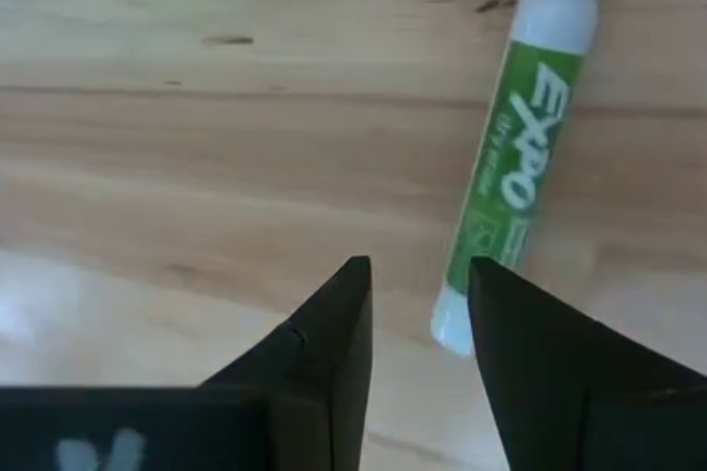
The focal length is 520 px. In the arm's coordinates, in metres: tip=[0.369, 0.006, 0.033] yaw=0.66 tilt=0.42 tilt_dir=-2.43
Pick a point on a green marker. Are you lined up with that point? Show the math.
Green marker: at (516, 167)
Where the gripper would land: (461, 210)
Offset right in the image ≈ 0.015 m
Offset up in the image ≈ 0.019 m
Image right, in the arm's axes = (cos(yaw), sin(yaw)) = (cos(0.66), sin(0.66)) = (0.790, 0.613)
Image up, in the arm's axes = (-sin(yaw), cos(yaw)) = (-0.613, 0.790)
Move = offset right · image right + offset up · image up = 0.015 · (0.790, 0.613) + 0.019 · (-0.613, 0.790) = (0.000, 0.024) m
Goal = tip + move = (0.369, 0.006) + (0.000, 0.024) = (0.369, 0.030) m
Length of the move = √(0.000² + 0.024²) = 0.024 m
Lined up (within 0.02 m)? 0.024 ≥ 0.02, so no
